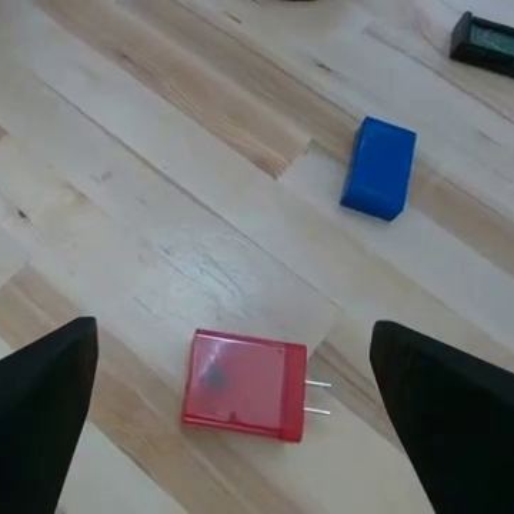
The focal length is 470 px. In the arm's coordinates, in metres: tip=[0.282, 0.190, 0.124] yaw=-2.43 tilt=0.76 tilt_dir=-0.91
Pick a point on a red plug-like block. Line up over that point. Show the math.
Red plug-like block: pixel (247, 370)
Where the gripper would land: (205, 395)
Offset right in the picture ≈ 0.021 m
Offset up in the picture ≈ 0.012 m
Picture right, in the arm's axes = (cos(yaw), sin(yaw)) = (cos(-2.43), sin(-2.43)) = (-0.757, -0.653)
Picture up, in the arm's axes = (-sin(yaw), cos(yaw)) = (0.653, -0.757)
Move = offset right × picture right + offset up × picture up = 0.021 × (-0.757, -0.653) + 0.012 × (0.653, -0.757) = (-0.008, -0.023) m
Goal = tip + move = (0.282, 0.190) + (-0.008, -0.023) = (0.274, 0.167) m
Length of the move = √((-0.008)² + (-0.023)²) = 0.024 m
Lined up before the move (within 0.02 m)? 0.024 ≥ 0.02, so no
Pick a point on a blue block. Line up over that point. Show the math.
Blue block: pixel (374, 192)
Where the gripper would land: (205, 395)
Offset right in the picture ≈ 0.104 m
Offset up in the picture ≈ 0.120 m
Picture right, in the arm's axes = (cos(yaw), sin(yaw)) = (cos(-2.43), sin(-2.43)) = (-0.757, -0.653)
Picture up, in the arm's axes = (-sin(yaw), cos(yaw)) = (0.653, -0.757)
Move = offset right × picture right + offset up × picture up = 0.104 × (-0.757, -0.653) + 0.120 × (0.653, -0.757) = (0.000, -0.159) m
Goal = tip + move = (0.282, 0.190) + (0.000, -0.159) = (0.282, 0.031) m
Length of the move = √(0.000² + (-0.159)²) = 0.159 m
Lined up before the move (within 0.02 m)? 0.159 ≥ 0.02, so no
